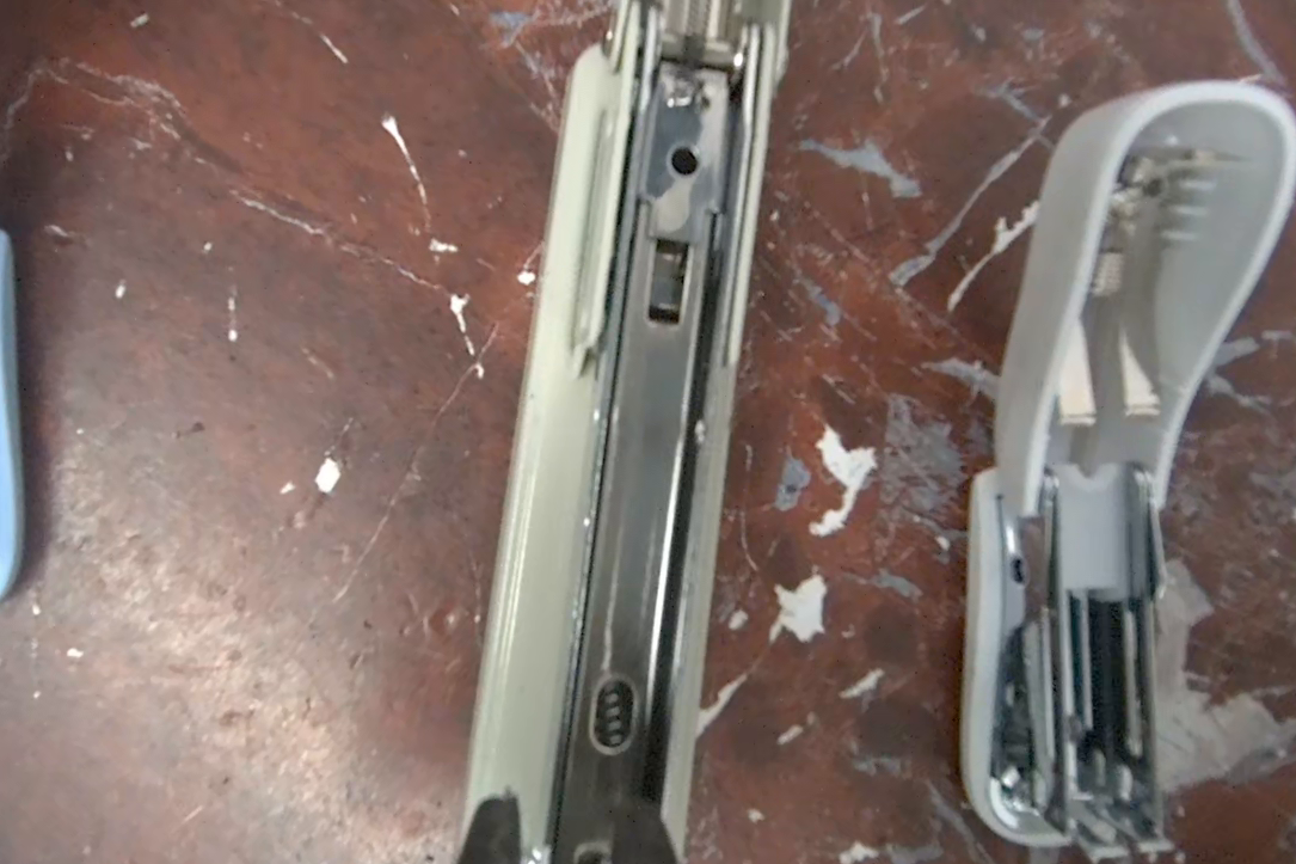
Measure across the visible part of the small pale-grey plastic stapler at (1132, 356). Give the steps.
Actual span ≈ 11.2 cm
Endpoints: (1028, 843), (1191, 83)
Apparent span = √((1191 - 1028)² + (843 - 83)²) = 777 px
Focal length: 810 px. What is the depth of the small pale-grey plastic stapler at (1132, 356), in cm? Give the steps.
Distance = focal length × actual span / apparent span = 810 × 11.2 / 777 = 11.7 cm
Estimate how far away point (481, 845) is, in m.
0.08
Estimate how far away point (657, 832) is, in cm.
8.5
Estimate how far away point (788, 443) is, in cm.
13.9
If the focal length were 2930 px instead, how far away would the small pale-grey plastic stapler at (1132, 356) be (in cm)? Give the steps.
Distance = focal length × actual span / apparent span = 2930 × 11.2 / 777 = 42.2 cm
